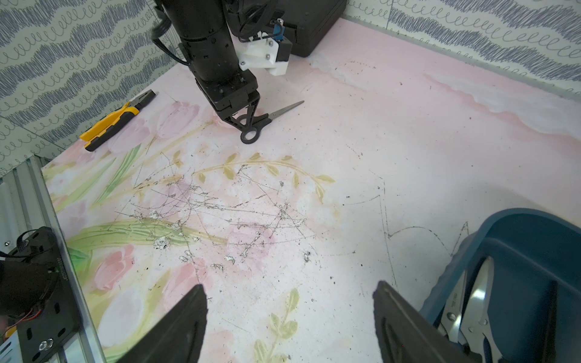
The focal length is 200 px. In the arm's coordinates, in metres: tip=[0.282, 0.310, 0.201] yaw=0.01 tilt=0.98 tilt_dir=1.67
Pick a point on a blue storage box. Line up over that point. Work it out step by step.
Blue storage box: at (518, 217)
Spot straight below the gripper: (307, 297)
Offset right in the image: about 0.224 m
Offset up in the image: about 0.068 m
Image right, in the arm's axes = (cos(yaw), sin(yaw)) = (cos(0.01), sin(0.01)) = (1.000, 0.010)
Image up, in the arm's axes = (-sin(yaw), cos(yaw)) = (-0.010, 1.000)
Move = offset right * image right + offset up * image up = 0.224 * (1.000, 0.010) + 0.068 * (-0.010, 1.000) = (0.223, 0.070) m
New position = tip + move = (0.282, 0.310) + (0.223, 0.070) = (0.505, 0.380) m
Length of the move = sqrt(0.223^2 + 0.070^2) = 0.234 m
Lined up already (within 0.02 m)? 0.234 >= 0.02, so no
